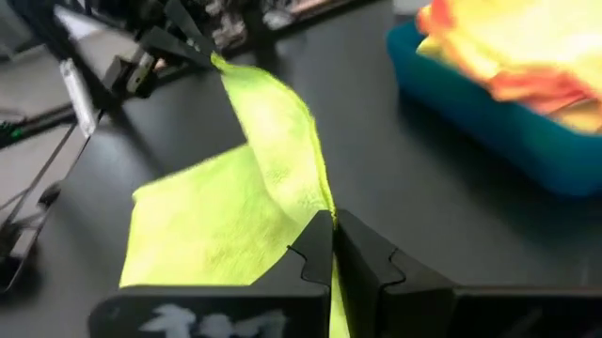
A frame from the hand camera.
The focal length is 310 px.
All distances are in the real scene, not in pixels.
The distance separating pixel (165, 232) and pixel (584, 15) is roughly 42.6 centimetres.
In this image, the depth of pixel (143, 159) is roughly 43.4 centimetres.
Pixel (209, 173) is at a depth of 36.6 centimetres.
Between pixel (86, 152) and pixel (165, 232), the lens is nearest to pixel (165, 232).
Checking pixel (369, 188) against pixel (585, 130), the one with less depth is pixel (585, 130).
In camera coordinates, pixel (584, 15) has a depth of 24.9 centimetres.
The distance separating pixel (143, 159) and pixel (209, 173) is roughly 13.5 centimetres.
